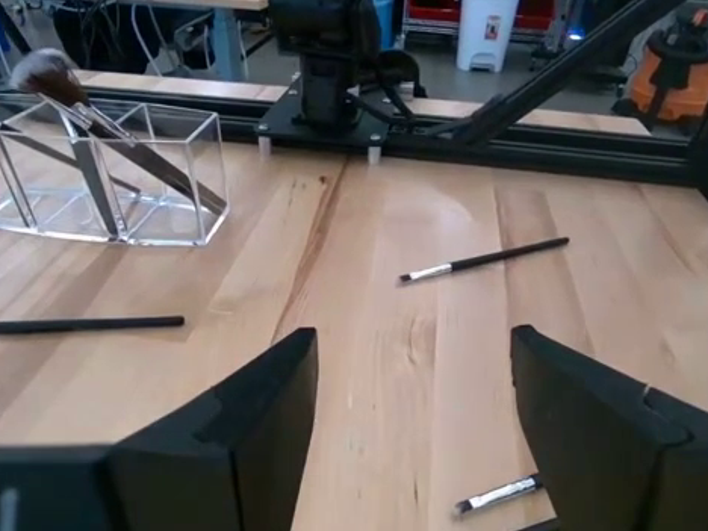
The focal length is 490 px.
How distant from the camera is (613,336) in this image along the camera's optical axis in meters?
0.290

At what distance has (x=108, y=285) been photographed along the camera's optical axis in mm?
317

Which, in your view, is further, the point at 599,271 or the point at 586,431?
the point at 599,271

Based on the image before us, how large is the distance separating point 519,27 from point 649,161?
3675 mm

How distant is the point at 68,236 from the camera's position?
35.8 centimetres

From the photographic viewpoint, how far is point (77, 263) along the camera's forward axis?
0.335 meters

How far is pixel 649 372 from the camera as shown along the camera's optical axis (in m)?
0.267

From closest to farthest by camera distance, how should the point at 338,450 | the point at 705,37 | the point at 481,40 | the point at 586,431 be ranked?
the point at 586,431 → the point at 338,450 → the point at 705,37 → the point at 481,40

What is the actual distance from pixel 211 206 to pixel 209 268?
6.8 cm

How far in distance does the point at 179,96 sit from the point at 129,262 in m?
0.299

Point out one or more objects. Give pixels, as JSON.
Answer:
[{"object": "clear holder", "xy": [96, 171]}]

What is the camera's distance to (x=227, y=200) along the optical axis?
40.0 centimetres

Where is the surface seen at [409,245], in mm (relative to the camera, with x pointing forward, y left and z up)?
(362, -41, 14)

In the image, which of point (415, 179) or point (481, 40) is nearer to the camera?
point (415, 179)

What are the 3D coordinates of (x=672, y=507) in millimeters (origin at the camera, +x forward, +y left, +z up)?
(56, -38, -29)

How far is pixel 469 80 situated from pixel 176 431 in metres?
3.675

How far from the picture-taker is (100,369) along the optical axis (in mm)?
262

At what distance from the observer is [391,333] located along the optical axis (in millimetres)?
288
